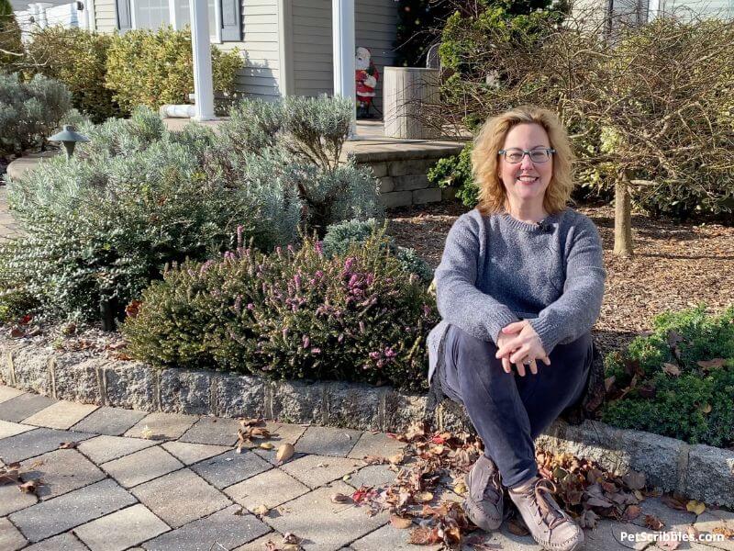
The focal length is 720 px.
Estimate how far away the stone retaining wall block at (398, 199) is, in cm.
663.7
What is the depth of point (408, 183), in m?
6.707
